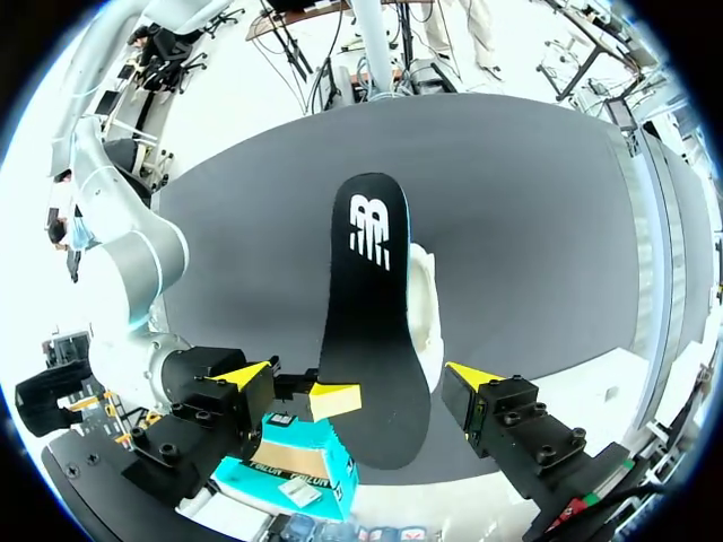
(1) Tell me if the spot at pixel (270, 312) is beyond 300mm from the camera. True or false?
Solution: True.
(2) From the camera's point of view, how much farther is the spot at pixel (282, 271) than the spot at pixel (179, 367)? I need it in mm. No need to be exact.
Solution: About 338mm.
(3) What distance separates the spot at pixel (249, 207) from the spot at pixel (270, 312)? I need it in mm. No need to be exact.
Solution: About 253mm.
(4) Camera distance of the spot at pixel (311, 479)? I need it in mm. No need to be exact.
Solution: About 498mm.
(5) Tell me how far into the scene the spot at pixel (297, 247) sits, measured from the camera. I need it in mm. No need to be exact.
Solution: About 486mm.
